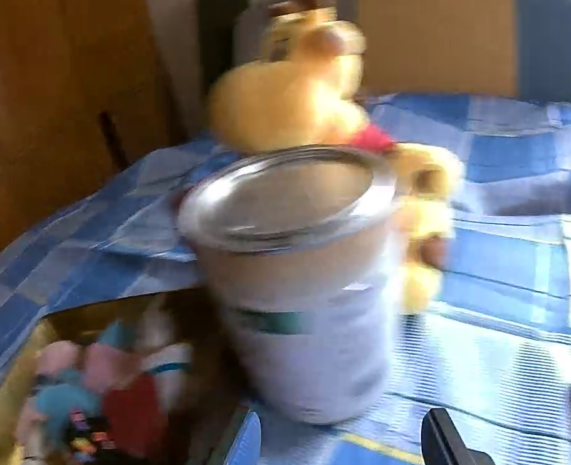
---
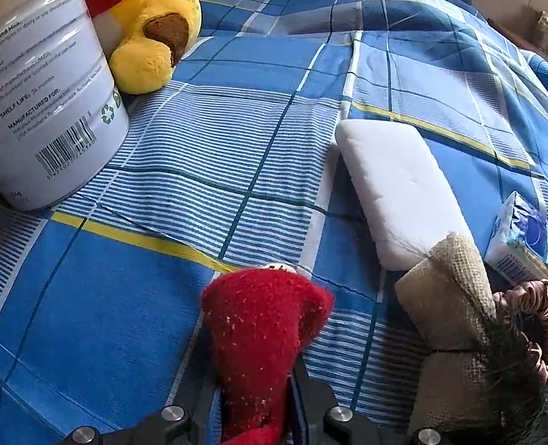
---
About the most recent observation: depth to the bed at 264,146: 18.4 centimeters
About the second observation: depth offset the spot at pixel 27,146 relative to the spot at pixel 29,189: -2.0 centimeters
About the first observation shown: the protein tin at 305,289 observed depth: 18.7 centimeters
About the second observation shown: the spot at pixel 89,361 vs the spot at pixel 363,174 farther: the spot at pixel 363,174
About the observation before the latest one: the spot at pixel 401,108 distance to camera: 69.6 centimeters
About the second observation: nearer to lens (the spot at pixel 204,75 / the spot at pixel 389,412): the spot at pixel 389,412
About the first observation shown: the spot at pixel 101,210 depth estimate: 77.7 centimeters
